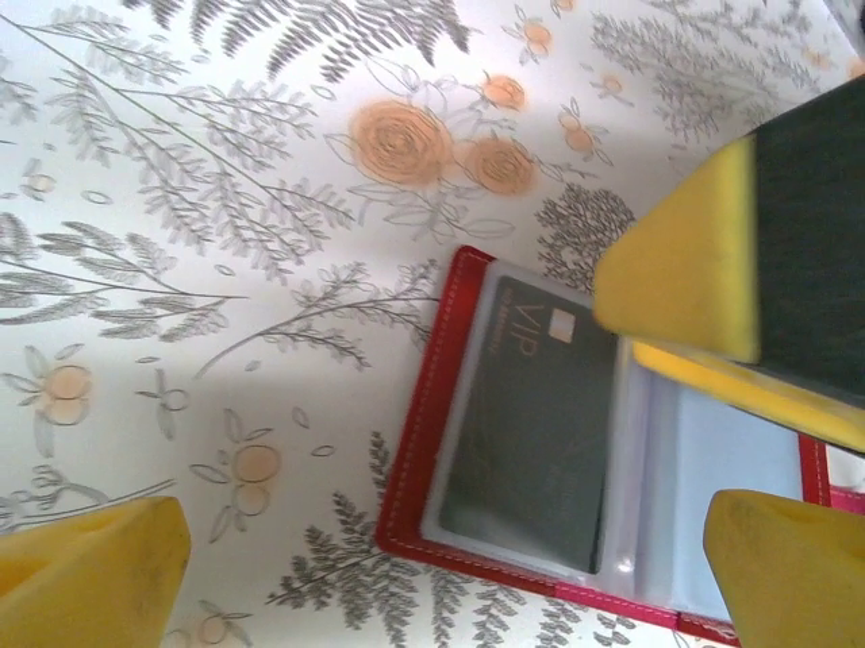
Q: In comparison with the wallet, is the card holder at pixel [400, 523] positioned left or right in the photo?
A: Left
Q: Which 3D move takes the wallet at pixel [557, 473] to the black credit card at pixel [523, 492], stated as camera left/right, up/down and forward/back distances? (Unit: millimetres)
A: 12 mm to the left, 5 mm down, 5 mm back
